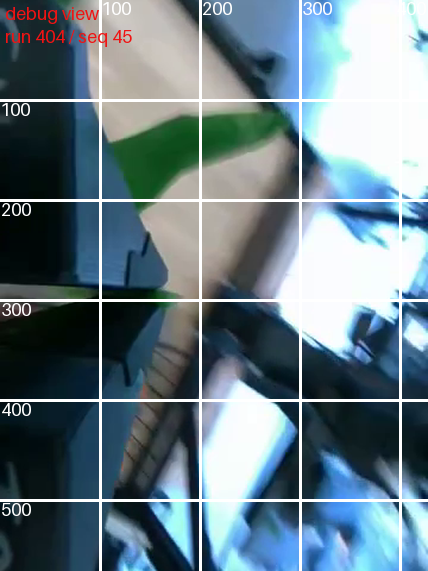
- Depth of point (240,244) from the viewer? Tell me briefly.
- Around 773 millimeters.
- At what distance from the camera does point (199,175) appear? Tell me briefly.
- Somewhere near 652 millimeters.
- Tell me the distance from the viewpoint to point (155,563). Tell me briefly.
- It's about 610 millimeters away.
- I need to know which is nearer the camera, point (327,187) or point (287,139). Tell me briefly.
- It looks like point (287,139) is nearer.
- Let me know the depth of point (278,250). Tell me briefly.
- About 848 millimeters from the camera.
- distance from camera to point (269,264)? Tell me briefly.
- It's about 837 millimeters away.
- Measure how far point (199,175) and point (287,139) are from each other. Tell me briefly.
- Around 247 millimeters, point to point.
